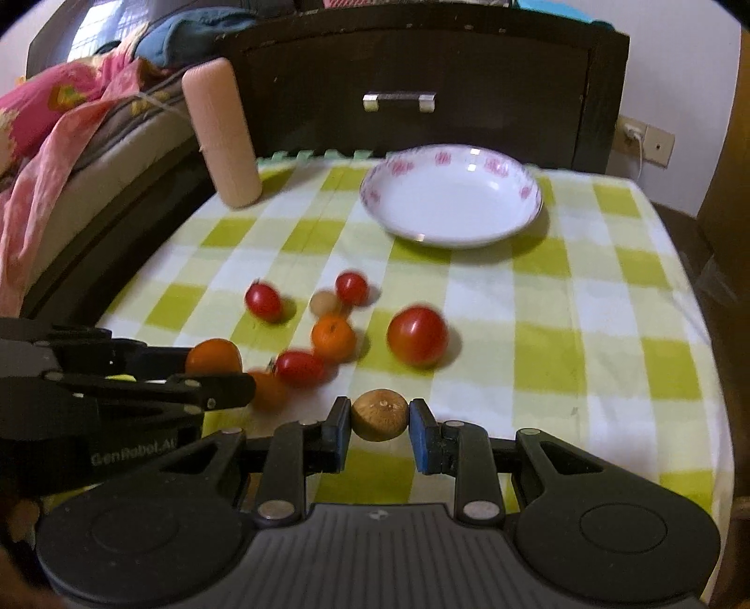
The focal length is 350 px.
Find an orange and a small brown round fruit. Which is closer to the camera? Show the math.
Orange: at (213, 356), depth ≈ 17.2 cm
Small brown round fruit: at (378, 414), depth ≈ 13.4 cm
Comparison: 13.4 < 17.2
Closer: small brown round fruit
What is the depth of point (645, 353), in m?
0.22
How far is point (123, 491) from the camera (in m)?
0.05
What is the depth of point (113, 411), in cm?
8.8
